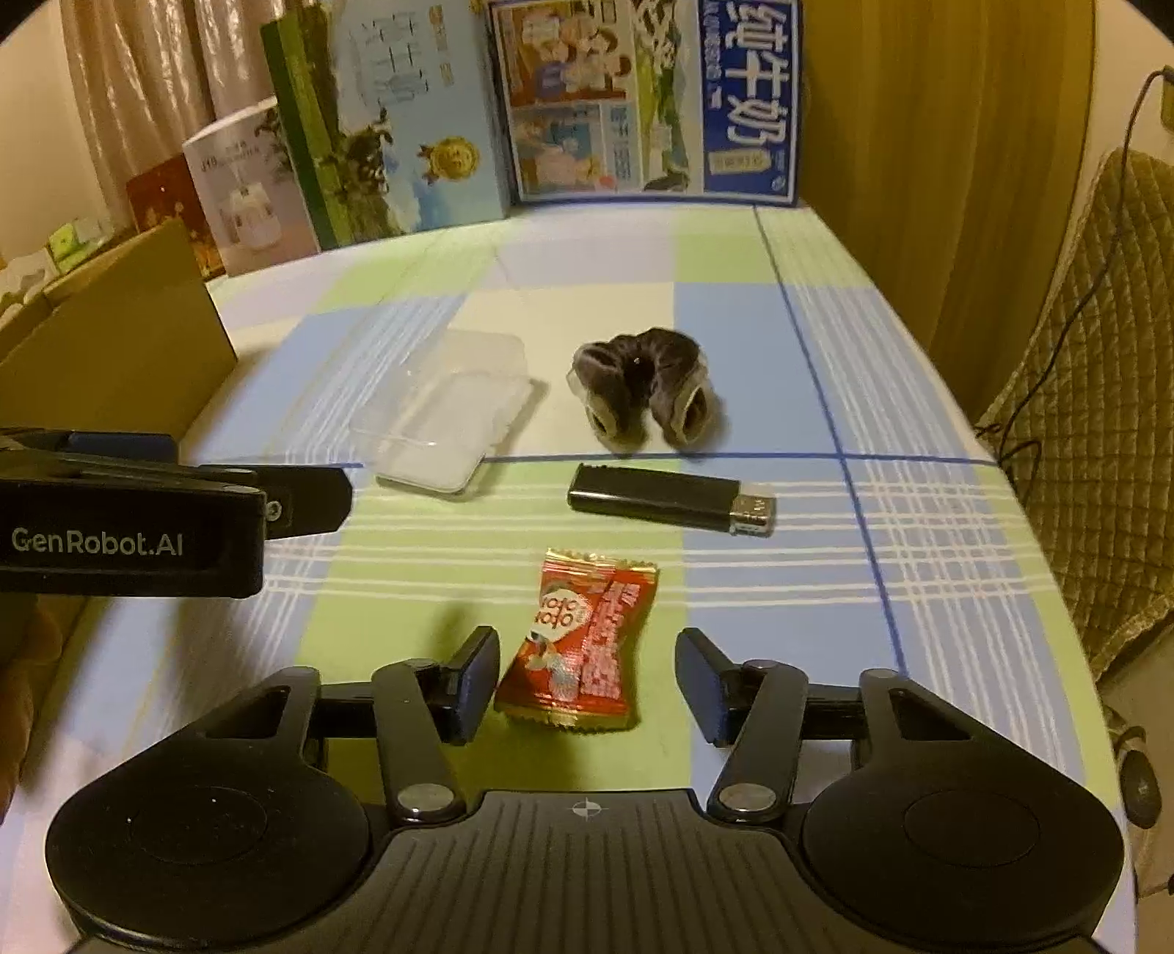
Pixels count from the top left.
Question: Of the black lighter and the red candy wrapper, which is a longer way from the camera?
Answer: The black lighter

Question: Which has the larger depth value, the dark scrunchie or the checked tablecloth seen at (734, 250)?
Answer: The checked tablecloth

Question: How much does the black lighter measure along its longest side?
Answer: ~8.4 cm

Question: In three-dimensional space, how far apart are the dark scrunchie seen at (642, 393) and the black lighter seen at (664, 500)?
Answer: ~5.1 cm

